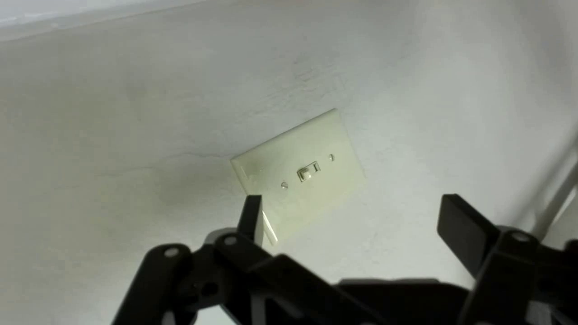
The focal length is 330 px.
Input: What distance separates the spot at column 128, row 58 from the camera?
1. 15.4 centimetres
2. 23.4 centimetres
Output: 2
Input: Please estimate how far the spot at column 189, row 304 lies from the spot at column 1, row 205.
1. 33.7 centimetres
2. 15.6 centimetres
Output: 2
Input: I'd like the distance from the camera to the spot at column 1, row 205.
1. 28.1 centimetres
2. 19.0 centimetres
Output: 2
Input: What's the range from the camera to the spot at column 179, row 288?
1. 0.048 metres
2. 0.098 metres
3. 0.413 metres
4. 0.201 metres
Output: 2
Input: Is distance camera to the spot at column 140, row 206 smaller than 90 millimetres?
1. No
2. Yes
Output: 1
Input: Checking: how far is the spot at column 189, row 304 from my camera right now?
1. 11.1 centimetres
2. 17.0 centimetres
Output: 1
